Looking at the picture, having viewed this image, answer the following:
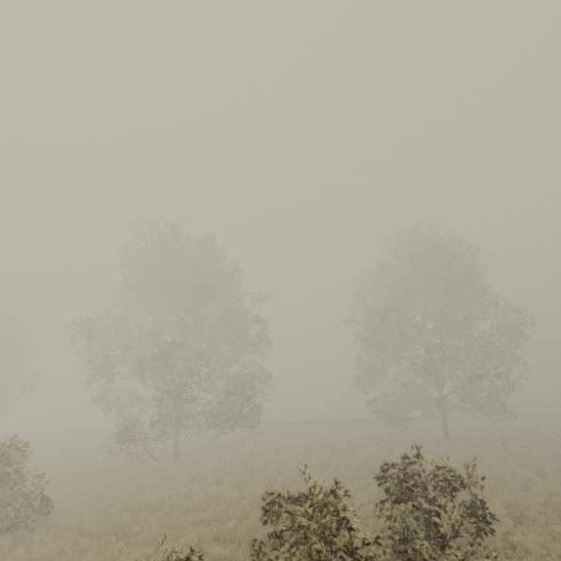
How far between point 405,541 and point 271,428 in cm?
3233

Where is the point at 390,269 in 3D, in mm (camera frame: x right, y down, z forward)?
(9991, -919, 28349)

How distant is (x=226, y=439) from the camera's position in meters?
30.6

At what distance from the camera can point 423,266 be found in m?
25.8

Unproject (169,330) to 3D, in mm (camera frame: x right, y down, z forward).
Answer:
(-9275, 4201, 26030)

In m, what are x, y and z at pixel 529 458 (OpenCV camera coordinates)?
(15.11, 10.81, 19.20)

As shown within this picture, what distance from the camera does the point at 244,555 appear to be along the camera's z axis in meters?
9.16

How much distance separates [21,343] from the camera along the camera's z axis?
104 feet

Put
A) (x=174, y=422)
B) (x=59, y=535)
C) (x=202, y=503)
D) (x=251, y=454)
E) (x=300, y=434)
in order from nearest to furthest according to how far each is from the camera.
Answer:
1. (x=59, y=535)
2. (x=202, y=503)
3. (x=174, y=422)
4. (x=251, y=454)
5. (x=300, y=434)

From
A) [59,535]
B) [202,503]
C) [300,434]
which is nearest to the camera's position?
[59,535]

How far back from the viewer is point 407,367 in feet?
88.3

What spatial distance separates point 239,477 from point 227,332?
10.1 m

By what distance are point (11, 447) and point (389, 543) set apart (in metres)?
13.4

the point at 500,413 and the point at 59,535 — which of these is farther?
the point at 500,413

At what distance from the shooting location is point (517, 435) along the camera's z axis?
90.3ft

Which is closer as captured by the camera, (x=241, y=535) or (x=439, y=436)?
(x=241, y=535)

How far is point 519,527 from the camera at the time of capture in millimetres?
10450

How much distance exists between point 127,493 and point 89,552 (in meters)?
6.12

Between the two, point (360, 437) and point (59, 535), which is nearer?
point (59, 535)

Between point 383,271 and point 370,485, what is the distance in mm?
18235
